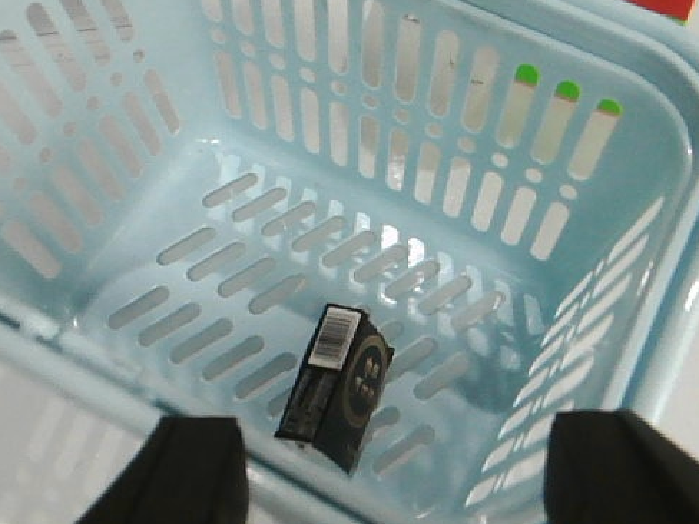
What's the distance from my viewpoint to the surface at (285, 73)? Use centimetres. Format: JSON
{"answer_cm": 39.4}
What's the 3D distance the surface at (413, 488) to the surface at (182, 507)? Use centimetres. Format: JSON
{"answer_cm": 29.4}
Check if the surface at (182, 507) is closer to camera than the surface at (416, 321). Format: JSON
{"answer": true}
what depth is the surface at (83, 12) at
Use centimetres. Format: JSON
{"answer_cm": 35.1}
